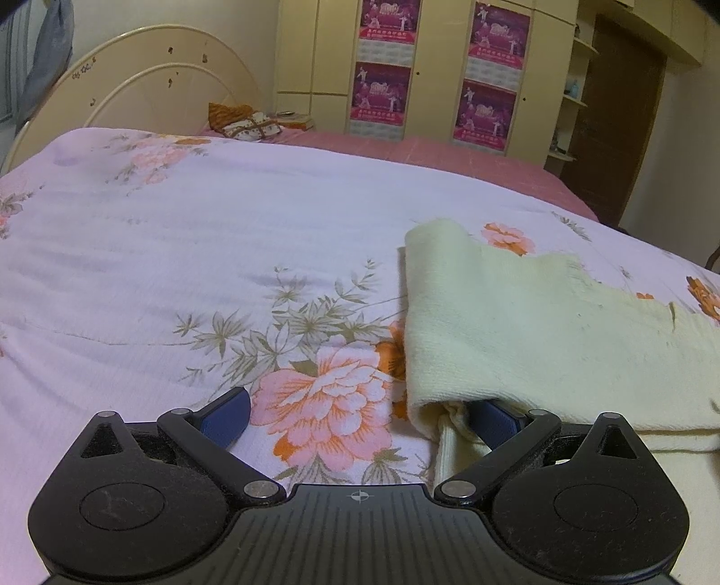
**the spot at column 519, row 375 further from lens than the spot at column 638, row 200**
No

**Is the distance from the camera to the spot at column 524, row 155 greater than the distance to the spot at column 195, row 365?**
Yes

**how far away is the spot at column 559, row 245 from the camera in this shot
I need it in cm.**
29.4 centimetres, roughly.

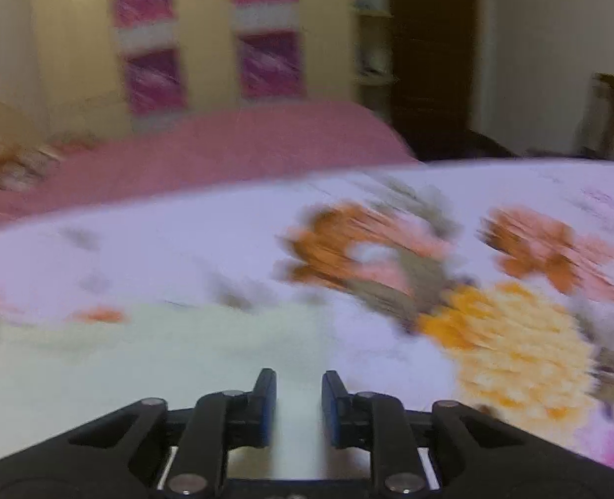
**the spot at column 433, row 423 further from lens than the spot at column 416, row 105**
No

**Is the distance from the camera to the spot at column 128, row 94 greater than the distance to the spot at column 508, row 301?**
Yes

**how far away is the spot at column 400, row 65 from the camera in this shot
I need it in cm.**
254.1 centimetres, roughly.

